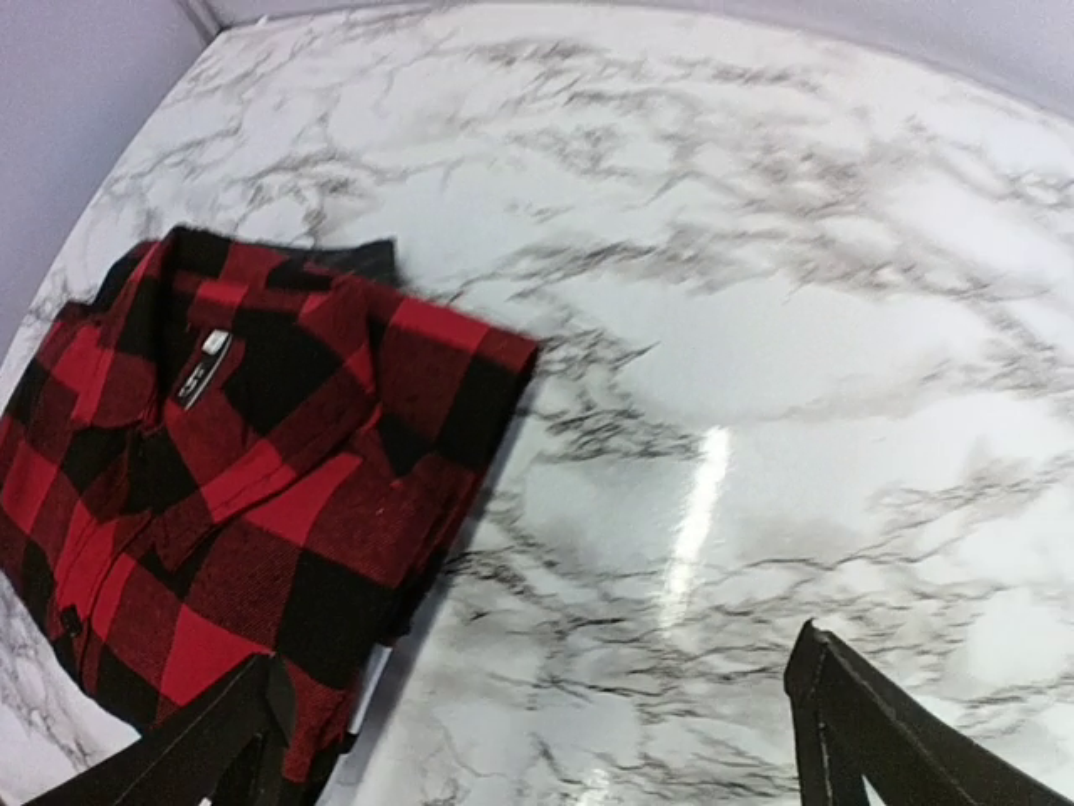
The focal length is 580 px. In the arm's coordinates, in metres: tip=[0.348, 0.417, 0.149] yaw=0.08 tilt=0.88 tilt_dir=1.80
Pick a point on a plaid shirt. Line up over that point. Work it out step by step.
Plaid shirt: pixel (274, 511)
Spot straight below the gripper: (585, 661)
Gap right in the image ≈ -0.096 m
Gap up in the image ≈ 0.049 m
Image right, in the arm's axes = (cos(yaw), sin(yaw)) = (cos(0.08), sin(0.08)) = (0.997, 0.080)
Image up, in the arm's axes = (-sin(yaw), cos(yaw)) = (-0.080, 0.997)
Move = gap right · image right + gap up · image up = -0.096 · (0.997, 0.080) + 0.049 · (-0.080, 0.997) = (-0.100, 0.041) m
Target = tip + move = (0.348, 0.417) + (-0.100, 0.041) = (0.248, 0.458) m
Distance to move = √((-0.100)² + 0.041²) = 0.108 m
Already lined up (within 0.02 m)? 0.108 ≥ 0.02, so no
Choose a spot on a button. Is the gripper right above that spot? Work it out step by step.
Button: pixel (69, 617)
Spot straight below the gripper: (585, 661)
Gap right in the image ≈ -0.202 m
Gap up in the image ≈ 0.000 m
Image right, in the arm's axes = (cos(yaw), sin(yaw)) = (cos(0.08), sin(0.08)) = (0.997, 0.080)
Image up, in the arm's axes = (-sin(yaw), cos(yaw)) = (-0.080, 0.997)
Move = gap right · image right + gap up · image up = -0.202 · (0.997, 0.080) + 0.000 · (-0.080, 0.997) = (-0.201, -0.016) m
Target = tip + move = (0.348, 0.417) + (-0.201, -0.016) = (0.147, 0.401) m
Distance to move = √((-0.201)² + (-0.016)²) = 0.202 m
Lined up (within 0.02 m)? 0.202 ≥ 0.02, so no
